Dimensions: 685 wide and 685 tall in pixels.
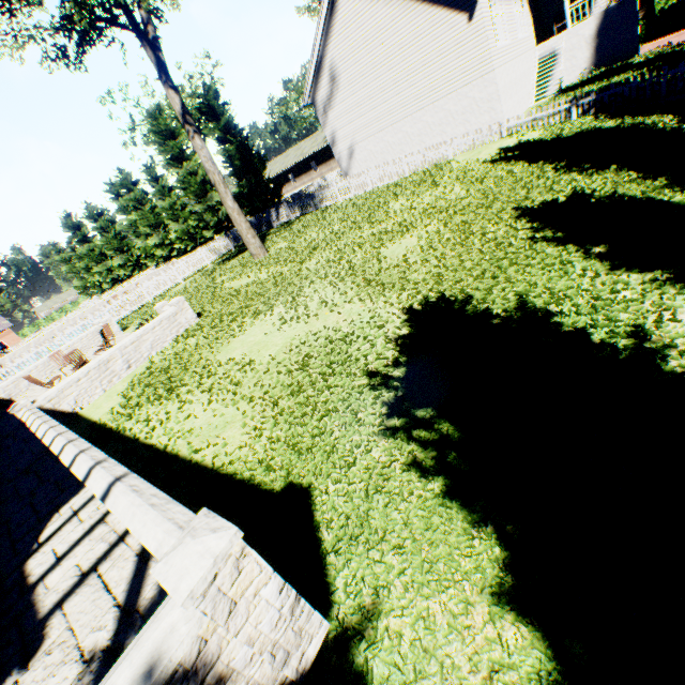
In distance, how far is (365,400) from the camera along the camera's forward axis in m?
5.26

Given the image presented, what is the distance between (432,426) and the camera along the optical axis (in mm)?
4406

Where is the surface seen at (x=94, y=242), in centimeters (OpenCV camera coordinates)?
(-3895, -1573, 5384)

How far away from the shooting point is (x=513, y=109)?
1805 centimetres

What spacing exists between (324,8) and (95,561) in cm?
2381

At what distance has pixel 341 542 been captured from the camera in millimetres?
3521

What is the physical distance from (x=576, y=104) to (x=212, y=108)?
1080 inches

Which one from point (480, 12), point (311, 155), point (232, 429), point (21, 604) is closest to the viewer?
point (21, 604)

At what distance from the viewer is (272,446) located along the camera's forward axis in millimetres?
5039

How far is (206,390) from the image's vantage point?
23.5 ft

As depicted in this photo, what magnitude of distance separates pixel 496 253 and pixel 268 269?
9.39m

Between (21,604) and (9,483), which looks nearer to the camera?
(21,604)

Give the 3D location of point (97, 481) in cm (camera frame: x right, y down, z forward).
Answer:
(-270, 153, 379)

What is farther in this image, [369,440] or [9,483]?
[9,483]

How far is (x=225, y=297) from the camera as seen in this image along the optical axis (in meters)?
13.6

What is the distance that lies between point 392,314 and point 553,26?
90.0ft

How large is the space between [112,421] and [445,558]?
7748 millimetres

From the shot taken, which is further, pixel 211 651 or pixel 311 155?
pixel 311 155

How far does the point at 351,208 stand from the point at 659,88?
12.6m

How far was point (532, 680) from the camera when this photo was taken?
2.35 meters

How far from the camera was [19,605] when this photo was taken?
3.95 meters

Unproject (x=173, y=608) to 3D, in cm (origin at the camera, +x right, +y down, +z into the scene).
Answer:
(-99, 156, 201)

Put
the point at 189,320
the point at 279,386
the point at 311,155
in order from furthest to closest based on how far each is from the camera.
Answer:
the point at 311,155 → the point at 189,320 → the point at 279,386
